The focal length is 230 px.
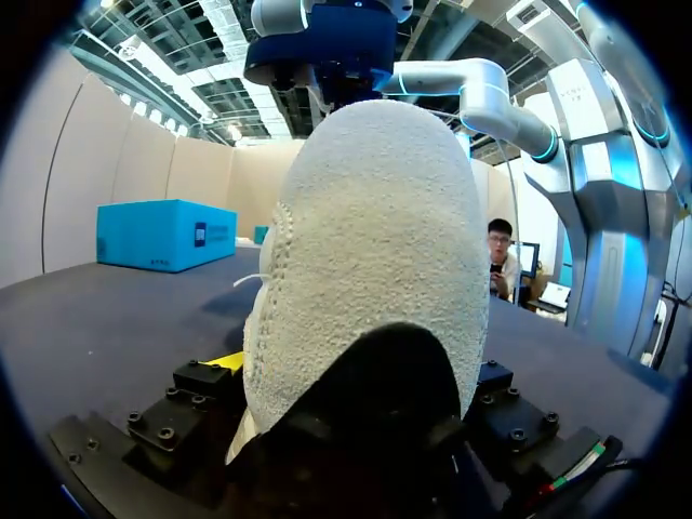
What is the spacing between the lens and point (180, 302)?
223 millimetres

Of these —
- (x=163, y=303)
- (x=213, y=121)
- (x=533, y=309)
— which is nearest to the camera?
(x=163, y=303)

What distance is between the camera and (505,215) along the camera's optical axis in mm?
2274

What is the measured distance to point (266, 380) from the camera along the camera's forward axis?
0.205 ft

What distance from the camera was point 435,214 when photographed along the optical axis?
0.06 metres

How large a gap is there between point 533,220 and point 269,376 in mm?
3244

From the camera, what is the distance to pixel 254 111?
4.50 meters

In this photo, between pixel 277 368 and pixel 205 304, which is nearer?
pixel 277 368

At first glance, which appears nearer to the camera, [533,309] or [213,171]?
[533,309]

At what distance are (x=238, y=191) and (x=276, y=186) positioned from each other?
0.51m

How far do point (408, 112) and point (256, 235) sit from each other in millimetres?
2064

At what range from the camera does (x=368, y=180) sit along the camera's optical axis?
0.213 feet

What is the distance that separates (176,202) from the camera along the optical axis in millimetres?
329

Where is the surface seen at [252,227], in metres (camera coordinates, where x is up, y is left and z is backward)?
(0.433, 1.074, -2.503)

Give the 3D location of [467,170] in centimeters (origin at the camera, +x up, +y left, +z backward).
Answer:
(3.4, -4.4, -6.8)

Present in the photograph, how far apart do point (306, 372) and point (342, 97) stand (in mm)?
198

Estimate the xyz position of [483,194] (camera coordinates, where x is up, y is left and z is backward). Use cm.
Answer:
(80.8, -159.6, -218.0)

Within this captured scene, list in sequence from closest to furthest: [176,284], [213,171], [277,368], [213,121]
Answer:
[277,368] → [176,284] → [213,171] → [213,121]

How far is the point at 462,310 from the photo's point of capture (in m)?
0.06

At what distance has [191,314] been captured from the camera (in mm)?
198

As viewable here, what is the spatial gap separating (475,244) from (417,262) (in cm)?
2.1

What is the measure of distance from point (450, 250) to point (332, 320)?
3.9cm

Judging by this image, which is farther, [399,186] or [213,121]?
[213,121]
